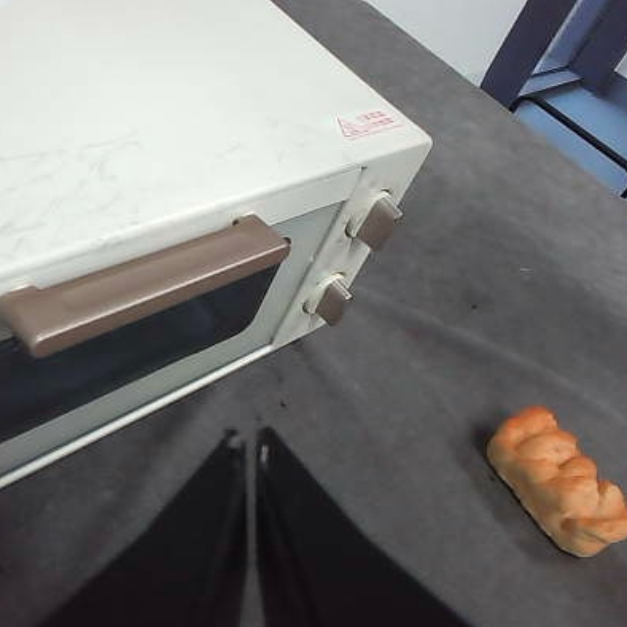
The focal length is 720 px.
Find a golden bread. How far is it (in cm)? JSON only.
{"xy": [557, 479], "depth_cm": 50.3}
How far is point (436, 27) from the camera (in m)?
1.449
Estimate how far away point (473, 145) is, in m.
0.915
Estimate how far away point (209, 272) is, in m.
0.313
